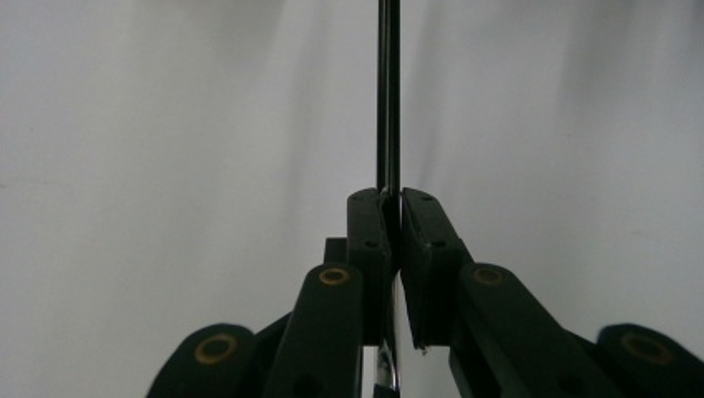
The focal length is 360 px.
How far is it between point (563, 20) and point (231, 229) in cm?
19.7

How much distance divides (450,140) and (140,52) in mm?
183

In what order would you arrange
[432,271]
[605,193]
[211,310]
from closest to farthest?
[432,271], [605,193], [211,310]

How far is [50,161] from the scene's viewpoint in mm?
208

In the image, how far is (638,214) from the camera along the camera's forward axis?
16.3 cm

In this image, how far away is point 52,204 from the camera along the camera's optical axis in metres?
0.205

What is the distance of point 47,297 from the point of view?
0.200 metres

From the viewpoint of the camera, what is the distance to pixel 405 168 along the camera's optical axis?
179 mm

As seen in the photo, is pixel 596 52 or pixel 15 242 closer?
pixel 596 52

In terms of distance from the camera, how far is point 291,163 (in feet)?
0.616

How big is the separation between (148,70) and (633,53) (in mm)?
253

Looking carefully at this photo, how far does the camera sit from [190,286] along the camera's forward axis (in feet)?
0.619

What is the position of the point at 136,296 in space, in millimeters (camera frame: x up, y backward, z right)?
(-52, -192, -116)

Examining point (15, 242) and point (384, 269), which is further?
point (15, 242)

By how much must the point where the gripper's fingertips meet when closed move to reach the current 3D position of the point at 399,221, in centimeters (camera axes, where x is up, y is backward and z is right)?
(0.1, 1.4, 0.3)

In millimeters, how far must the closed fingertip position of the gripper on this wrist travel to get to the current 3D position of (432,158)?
76

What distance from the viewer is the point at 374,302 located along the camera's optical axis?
78 mm

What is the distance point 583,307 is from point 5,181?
318 mm

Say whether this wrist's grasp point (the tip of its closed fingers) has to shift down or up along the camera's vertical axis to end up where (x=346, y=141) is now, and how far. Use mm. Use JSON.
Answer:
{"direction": "up", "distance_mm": 37}

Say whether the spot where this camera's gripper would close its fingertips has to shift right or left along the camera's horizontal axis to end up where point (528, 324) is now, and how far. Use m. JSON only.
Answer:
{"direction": "right", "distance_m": 0.019}

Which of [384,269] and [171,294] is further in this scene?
[171,294]

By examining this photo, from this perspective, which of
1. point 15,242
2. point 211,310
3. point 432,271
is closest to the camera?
point 432,271

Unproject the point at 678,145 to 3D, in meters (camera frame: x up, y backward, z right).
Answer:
(0.025, -0.163, 0.149)

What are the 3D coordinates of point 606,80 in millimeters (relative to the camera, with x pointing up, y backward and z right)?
(57, -170, 121)

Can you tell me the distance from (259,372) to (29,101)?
0.828 ft

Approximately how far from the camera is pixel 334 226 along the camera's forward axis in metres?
0.181

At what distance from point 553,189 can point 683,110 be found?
6.8 centimetres
